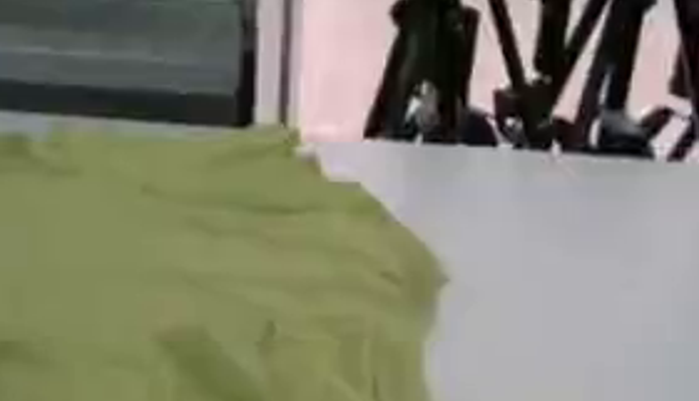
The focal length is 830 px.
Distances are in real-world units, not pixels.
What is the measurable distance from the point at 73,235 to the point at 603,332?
248 mm

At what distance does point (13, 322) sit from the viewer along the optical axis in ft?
1.051

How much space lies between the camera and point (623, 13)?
44.45 inches

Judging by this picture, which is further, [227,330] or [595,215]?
[595,215]

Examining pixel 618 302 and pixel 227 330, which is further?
pixel 618 302

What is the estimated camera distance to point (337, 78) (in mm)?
1388

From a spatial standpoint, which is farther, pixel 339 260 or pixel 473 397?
pixel 339 260

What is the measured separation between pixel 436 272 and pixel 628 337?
8.8 cm

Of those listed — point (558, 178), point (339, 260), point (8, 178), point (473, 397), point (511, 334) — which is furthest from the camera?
point (558, 178)

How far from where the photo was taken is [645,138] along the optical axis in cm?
123.2

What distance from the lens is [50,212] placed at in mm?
419

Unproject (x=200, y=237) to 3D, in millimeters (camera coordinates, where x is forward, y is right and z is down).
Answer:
(403, -72, 19)

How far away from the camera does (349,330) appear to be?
0.329m

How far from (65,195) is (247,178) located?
9.9cm

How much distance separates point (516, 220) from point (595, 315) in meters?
0.104

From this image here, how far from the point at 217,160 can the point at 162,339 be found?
0.205 meters

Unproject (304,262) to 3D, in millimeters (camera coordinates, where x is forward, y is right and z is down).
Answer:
(383, -20, 29)

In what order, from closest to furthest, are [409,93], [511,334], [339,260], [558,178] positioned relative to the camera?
[511,334] → [339,260] → [558,178] → [409,93]

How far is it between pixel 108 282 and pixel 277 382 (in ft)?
0.337

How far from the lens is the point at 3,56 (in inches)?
39.60

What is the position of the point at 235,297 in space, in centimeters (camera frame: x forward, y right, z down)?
(35.0, -4.8, 4.1)

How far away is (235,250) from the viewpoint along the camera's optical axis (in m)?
0.394

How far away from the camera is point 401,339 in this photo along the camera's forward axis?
1.064 feet
